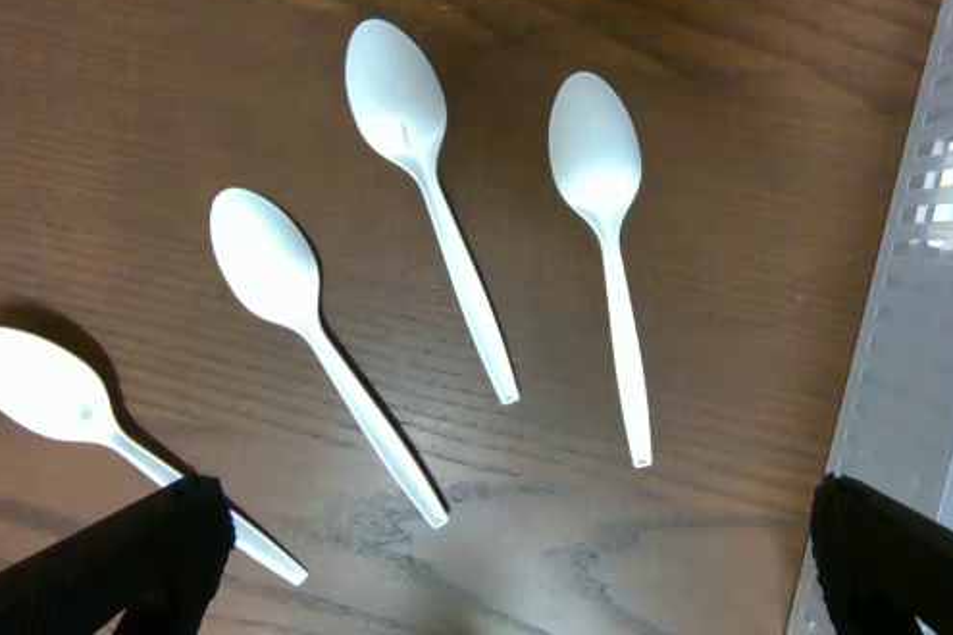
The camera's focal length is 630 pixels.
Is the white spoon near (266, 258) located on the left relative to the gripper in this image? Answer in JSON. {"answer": true}
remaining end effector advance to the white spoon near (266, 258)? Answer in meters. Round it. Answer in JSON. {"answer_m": 0.17}
